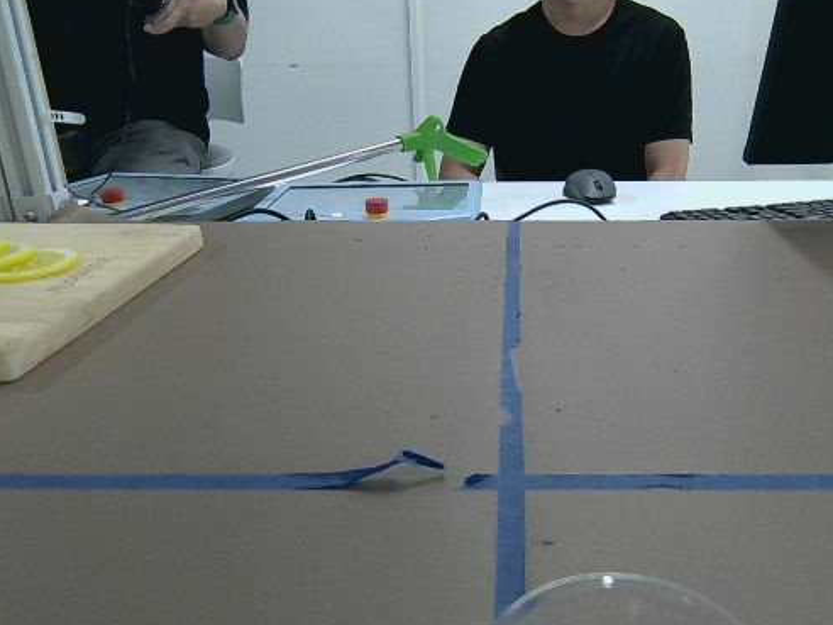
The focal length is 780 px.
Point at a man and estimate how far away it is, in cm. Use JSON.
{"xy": [574, 85], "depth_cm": 154.0}
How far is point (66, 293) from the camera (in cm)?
44.0
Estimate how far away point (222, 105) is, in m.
1.71
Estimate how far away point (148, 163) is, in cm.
140.0
